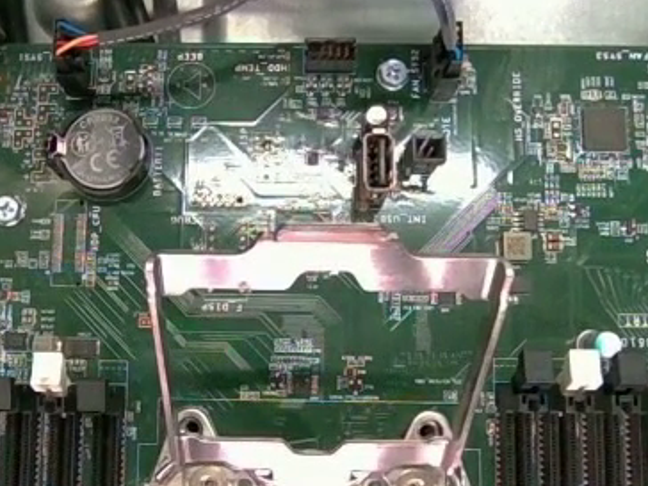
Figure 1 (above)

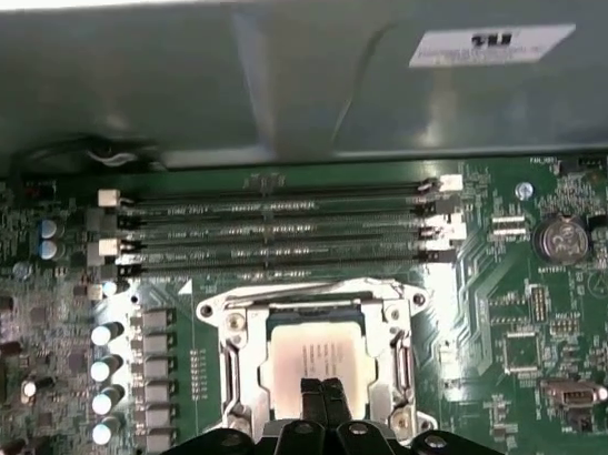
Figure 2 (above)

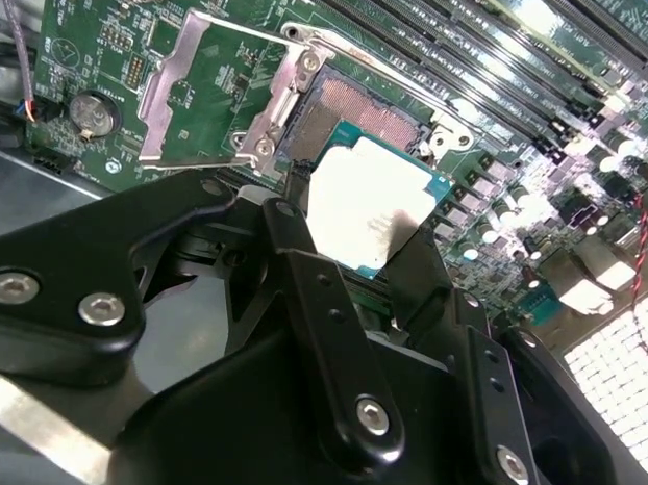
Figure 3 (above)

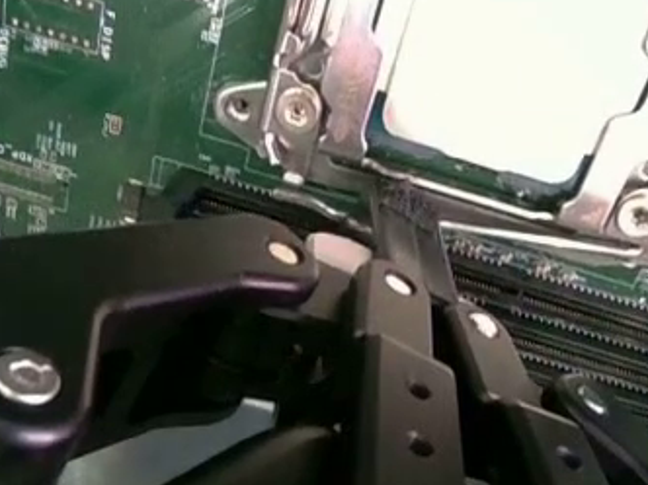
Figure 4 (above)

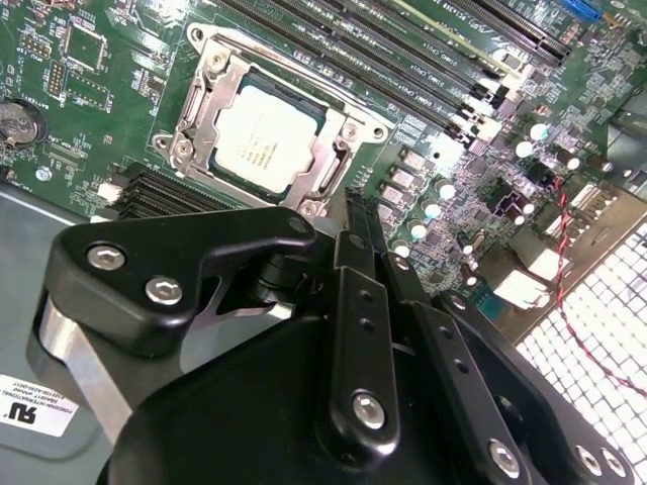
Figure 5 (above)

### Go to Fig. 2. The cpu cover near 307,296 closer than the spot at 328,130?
no

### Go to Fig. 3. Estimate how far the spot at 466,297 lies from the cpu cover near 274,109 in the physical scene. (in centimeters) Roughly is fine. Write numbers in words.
twelve centimetres

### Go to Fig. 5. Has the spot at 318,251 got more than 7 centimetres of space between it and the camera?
yes

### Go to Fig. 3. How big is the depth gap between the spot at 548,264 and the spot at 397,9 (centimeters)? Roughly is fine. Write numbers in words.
seven centimetres

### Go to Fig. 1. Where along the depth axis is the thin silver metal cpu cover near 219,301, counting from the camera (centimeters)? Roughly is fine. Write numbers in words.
seventeen centimetres

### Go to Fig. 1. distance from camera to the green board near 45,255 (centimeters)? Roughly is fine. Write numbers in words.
seventeen centimetres

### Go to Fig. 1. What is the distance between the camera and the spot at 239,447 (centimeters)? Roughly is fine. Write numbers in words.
sixteen centimetres

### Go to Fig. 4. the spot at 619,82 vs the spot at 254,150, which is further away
the spot at 254,150

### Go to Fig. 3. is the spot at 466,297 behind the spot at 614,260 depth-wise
no

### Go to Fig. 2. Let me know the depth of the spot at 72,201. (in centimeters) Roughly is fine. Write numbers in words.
nineteen centimetres

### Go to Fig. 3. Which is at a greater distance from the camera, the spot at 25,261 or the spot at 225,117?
the spot at 225,117

